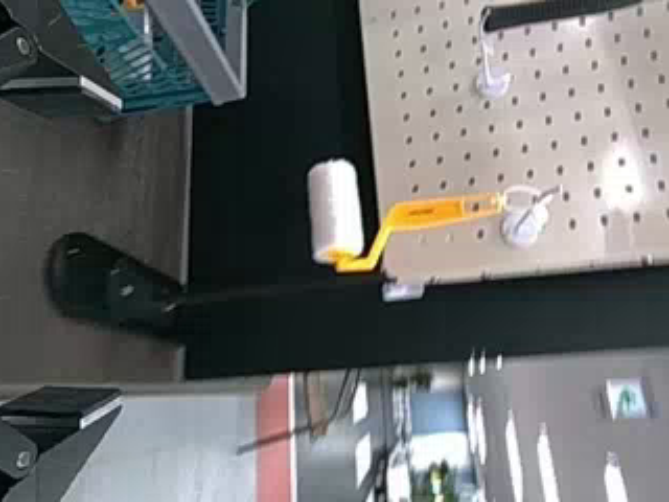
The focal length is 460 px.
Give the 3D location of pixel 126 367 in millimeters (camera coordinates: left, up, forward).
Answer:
(214, -120, 462)

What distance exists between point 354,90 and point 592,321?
0.397 metres

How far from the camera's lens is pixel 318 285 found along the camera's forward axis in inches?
18.50

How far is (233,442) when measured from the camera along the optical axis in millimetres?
2616

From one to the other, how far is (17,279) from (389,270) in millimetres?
319

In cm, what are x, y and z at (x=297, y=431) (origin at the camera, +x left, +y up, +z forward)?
(27.1, -133.1, 333.4)

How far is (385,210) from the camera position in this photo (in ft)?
1.559

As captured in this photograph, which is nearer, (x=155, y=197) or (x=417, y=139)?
(x=417, y=139)

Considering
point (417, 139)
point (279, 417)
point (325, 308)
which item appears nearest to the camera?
point (417, 139)

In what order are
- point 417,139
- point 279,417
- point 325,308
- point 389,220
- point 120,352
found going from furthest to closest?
point 279,417 → point 325,308 → point 417,139 → point 120,352 → point 389,220

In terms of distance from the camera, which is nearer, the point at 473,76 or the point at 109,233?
the point at 109,233

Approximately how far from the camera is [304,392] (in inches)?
141.24

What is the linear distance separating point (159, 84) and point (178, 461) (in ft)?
6.560

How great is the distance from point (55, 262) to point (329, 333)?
28.9cm

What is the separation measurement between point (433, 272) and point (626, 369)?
9.360 feet

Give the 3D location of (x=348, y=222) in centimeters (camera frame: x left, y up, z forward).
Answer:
(-1.1, 2.3, 37.5)

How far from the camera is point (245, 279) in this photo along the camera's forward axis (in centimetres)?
57.6

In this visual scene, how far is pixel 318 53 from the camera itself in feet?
2.083

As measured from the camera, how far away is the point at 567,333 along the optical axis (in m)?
0.474

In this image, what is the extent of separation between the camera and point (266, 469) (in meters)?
3.079

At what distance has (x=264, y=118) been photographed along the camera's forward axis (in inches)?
24.76

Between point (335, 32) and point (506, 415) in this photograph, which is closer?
point (335, 32)

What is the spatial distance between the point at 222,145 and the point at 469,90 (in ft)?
1.099
